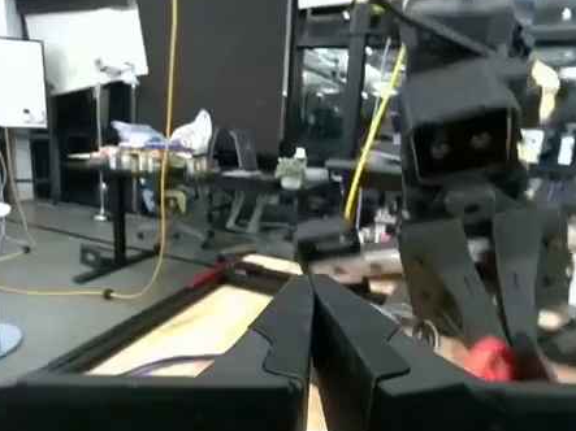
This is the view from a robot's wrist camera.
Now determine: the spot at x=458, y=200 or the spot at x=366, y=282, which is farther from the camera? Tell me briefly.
The spot at x=366, y=282, I'd say.

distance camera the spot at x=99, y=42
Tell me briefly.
Somewhere near 395.0cm.

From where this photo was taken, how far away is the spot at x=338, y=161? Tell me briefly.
The depth is 115.2cm.

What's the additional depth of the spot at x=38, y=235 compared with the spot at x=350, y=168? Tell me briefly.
Around 267.2cm deeper.

